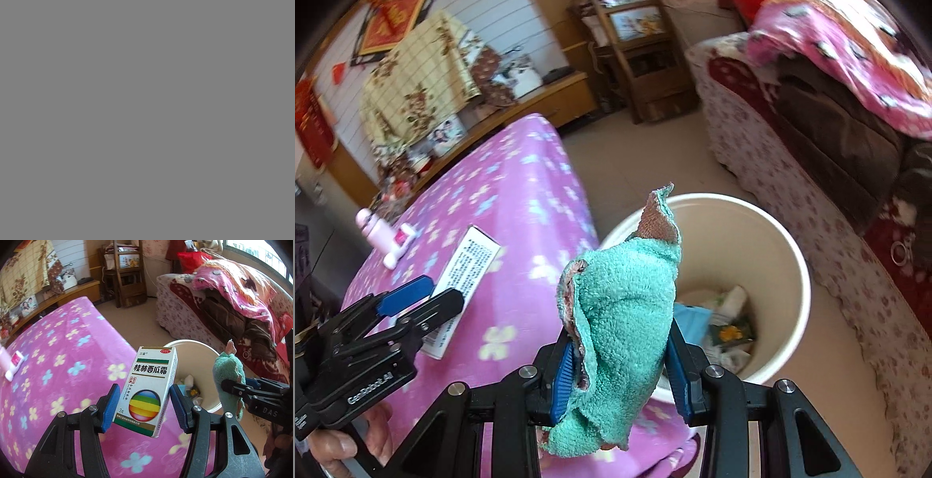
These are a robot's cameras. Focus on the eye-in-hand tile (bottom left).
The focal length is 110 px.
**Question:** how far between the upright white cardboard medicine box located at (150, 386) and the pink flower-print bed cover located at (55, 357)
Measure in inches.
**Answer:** 10.9 in

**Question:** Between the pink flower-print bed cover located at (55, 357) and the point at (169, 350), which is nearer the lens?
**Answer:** The point at (169, 350)

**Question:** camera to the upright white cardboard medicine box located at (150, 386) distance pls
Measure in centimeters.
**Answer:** 11.2 cm

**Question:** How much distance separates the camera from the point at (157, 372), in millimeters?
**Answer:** 118 mm

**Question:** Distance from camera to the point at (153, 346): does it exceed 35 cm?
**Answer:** Yes

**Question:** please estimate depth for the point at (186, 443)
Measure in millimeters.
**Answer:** 128 mm

